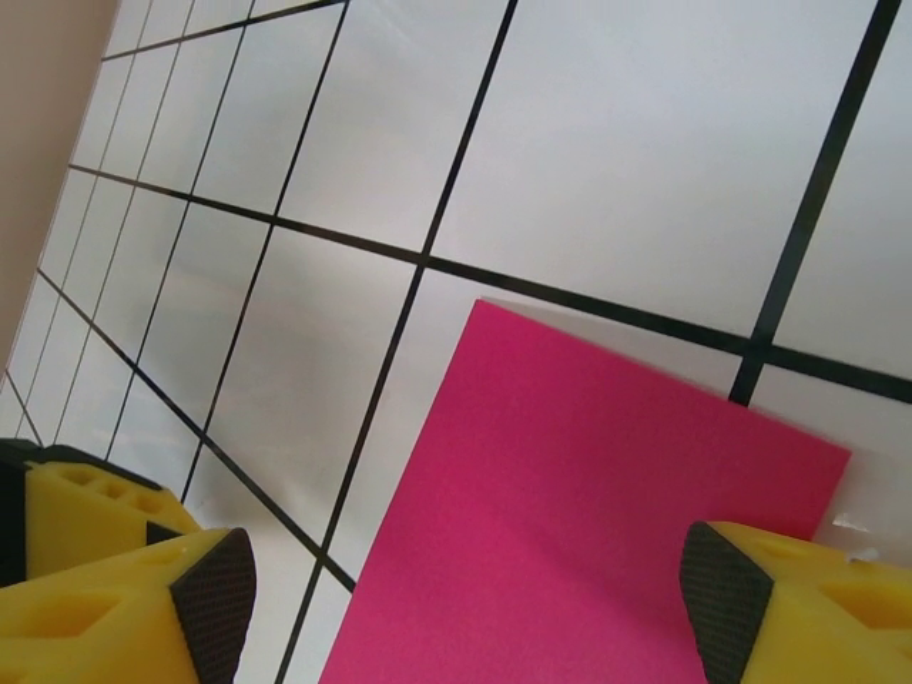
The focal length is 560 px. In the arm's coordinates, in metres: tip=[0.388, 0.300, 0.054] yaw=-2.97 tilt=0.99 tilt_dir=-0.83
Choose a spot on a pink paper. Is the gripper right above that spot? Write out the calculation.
Pink paper: at (562, 470)
Where the gripper would land: (584, 549)
Error right in the picture: about -0.004 m
Error up in the picture: about 0.017 m
Picture right, in the arm's axes = (cos(yaw), sin(yaw)) = (cos(-2.97), sin(-2.97)) = (-0.985, -0.171)
Picture up, in the arm's axes = (-sin(yaw), cos(yaw)) = (0.171, -0.985)
Move = error right * picture right + error up * picture up = -0.004 * (-0.985, -0.171) + 0.017 * (0.171, -0.985) = (0.007, -0.016) m
New position = tip + move = (0.388, 0.300) + (0.007, -0.016) = (0.395, 0.284) m
Distance to move = sqrt(0.007^2 + (-0.016)^2) = 0.017 m
Lined up (within 0.02 m)? 0.017 < 0.02, so yes
